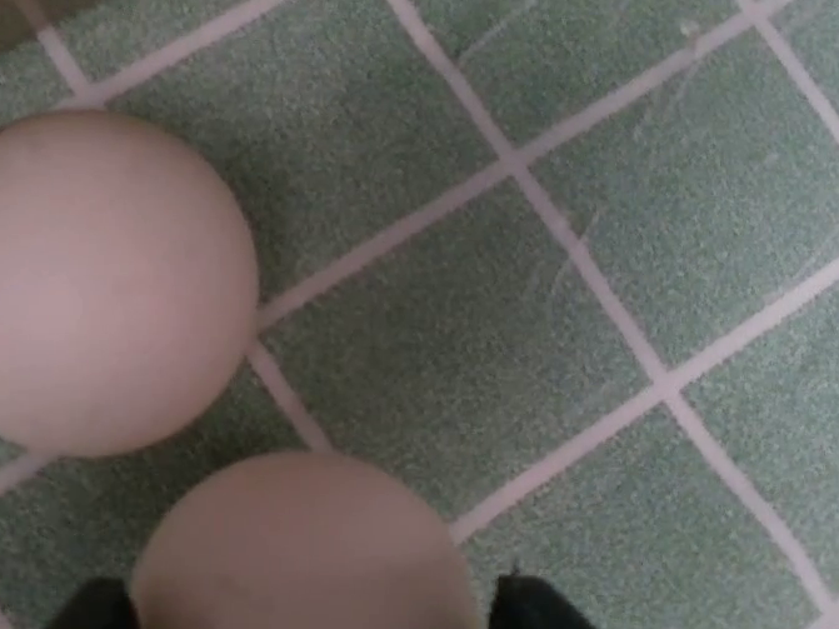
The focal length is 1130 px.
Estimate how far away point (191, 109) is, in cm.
15.9
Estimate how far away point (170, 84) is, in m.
0.16
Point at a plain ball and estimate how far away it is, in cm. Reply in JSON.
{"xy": [80, 269], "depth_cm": 11.7}
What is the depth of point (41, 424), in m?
0.12
